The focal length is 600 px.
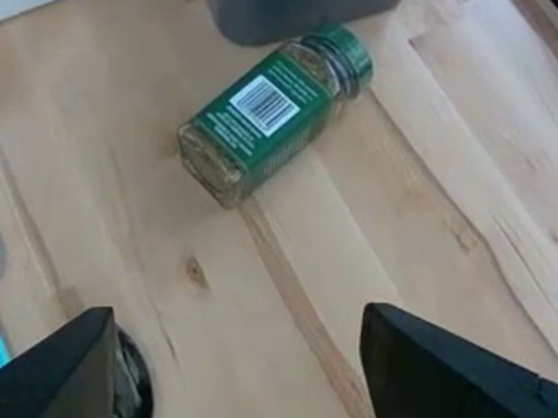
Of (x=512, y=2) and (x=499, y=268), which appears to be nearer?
(x=499, y=268)

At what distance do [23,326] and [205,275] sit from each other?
9.9 cm

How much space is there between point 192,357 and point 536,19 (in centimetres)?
29.6

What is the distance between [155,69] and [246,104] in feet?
0.281

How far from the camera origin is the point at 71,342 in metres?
0.085

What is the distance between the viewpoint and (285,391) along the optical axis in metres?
0.302

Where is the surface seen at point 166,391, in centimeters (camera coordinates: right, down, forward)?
(-5.7, 9.1, 29.5)

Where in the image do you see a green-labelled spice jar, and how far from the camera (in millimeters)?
(270,110), 312 millimeters

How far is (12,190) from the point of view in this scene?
327 millimetres

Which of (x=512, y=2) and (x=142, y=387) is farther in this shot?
(x=512, y=2)

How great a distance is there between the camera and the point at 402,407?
3.64 inches

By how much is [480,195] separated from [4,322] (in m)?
0.267

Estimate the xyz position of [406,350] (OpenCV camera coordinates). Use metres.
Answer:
(0.018, 0.021, 0.091)

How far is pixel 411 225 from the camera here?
0.343m

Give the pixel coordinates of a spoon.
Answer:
[123, 387]

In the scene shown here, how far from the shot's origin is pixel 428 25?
0.396 meters

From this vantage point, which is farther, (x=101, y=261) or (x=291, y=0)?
(x=291, y=0)

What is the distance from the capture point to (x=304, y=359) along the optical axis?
0.309m

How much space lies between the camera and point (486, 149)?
36.5 cm
